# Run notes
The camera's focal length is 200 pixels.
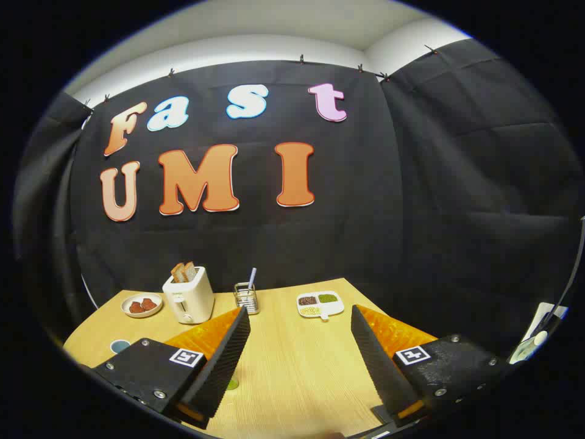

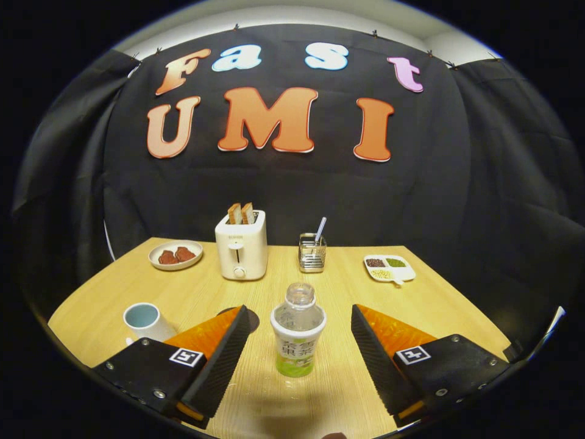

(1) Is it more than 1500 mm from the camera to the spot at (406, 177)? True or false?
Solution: false
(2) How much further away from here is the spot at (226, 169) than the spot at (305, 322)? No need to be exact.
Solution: about 545 mm
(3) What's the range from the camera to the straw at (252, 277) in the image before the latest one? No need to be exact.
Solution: about 677 mm
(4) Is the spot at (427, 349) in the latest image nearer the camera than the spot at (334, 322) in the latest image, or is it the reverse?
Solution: the spot at (427, 349) in the latest image
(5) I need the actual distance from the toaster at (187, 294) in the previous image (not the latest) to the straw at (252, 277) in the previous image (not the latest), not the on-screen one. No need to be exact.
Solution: about 250 mm
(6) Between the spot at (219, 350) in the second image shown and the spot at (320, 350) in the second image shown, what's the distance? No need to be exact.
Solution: about 261 mm
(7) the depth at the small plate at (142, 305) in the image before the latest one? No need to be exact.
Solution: about 558 mm
